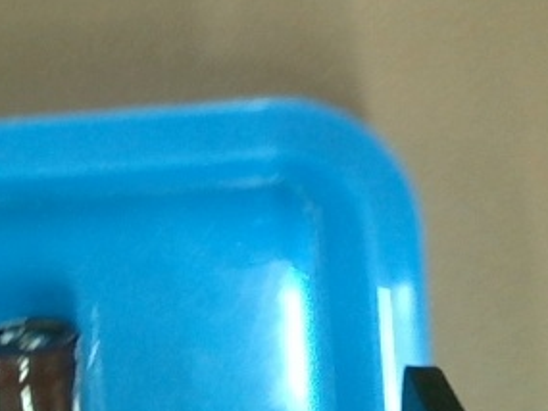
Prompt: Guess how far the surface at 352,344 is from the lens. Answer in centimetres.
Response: 20.8 cm

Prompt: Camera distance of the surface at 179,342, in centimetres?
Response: 22.0 cm

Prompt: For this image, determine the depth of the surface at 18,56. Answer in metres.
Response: 0.202 m

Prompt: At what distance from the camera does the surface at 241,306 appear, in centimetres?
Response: 22.0 cm

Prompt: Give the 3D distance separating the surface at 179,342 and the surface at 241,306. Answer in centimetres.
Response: 2.1 cm

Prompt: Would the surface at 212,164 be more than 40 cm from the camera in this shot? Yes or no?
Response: No

